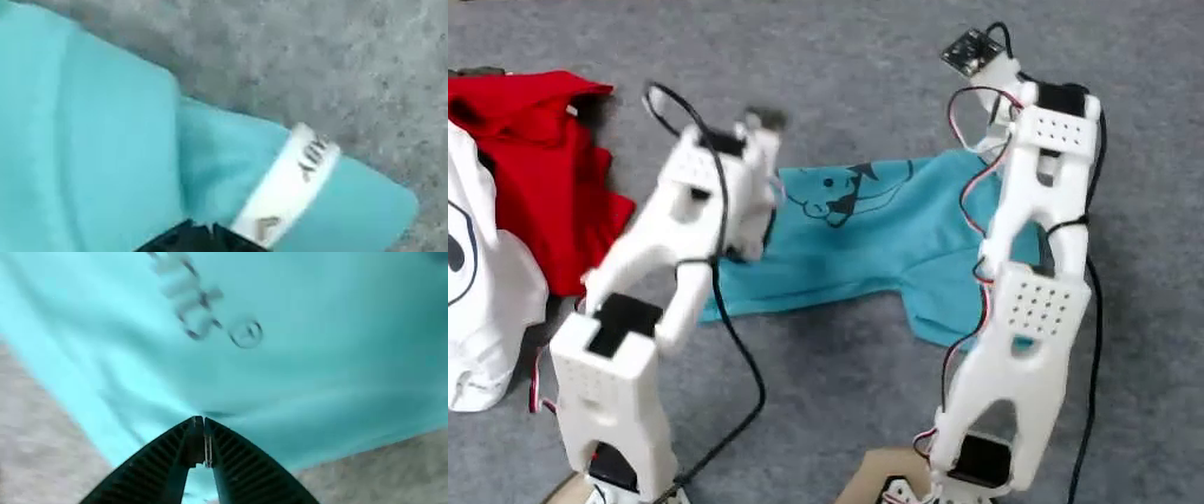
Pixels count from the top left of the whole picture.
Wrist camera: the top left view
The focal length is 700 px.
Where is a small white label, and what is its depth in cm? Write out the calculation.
Position in the image: (291, 183)
Opposite edges: (266, 175), (310, 203)
Size in pixels = sqrt((310 - 266)**2 + (203 - 175)**2) = 52 px
Actual size ~ 1.0 cm
Depth = focal length * actual size / size in pixels = 700 * 1.0 / 52 = 13.5 cm
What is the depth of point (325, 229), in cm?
13.7
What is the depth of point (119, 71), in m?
0.127
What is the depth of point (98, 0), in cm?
13.6
